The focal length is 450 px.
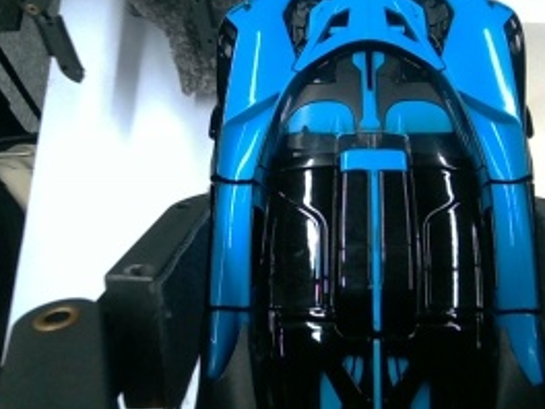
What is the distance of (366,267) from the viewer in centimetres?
7.8

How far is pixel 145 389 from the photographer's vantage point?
7.4 cm

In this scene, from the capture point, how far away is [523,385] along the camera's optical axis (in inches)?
2.84

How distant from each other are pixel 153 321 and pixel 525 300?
0.207 ft

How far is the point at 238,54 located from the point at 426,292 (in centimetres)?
6.0

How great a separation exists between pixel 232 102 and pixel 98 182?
27.8 cm

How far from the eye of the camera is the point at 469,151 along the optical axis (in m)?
0.082

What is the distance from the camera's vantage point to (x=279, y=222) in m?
0.085

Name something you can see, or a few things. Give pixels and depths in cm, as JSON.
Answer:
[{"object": "car", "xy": [372, 147], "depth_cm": 8.3}]

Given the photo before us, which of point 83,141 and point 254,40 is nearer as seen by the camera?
point 254,40

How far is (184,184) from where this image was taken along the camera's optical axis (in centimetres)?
33.6

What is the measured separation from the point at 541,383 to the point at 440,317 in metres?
0.020

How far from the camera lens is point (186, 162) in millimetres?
342

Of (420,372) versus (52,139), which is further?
(52,139)

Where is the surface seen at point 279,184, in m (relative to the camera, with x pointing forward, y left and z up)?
(0.087, -0.002, 0.004)

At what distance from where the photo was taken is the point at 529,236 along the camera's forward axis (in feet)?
0.257

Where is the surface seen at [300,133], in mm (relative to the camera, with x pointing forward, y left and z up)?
(88, -6, 14)
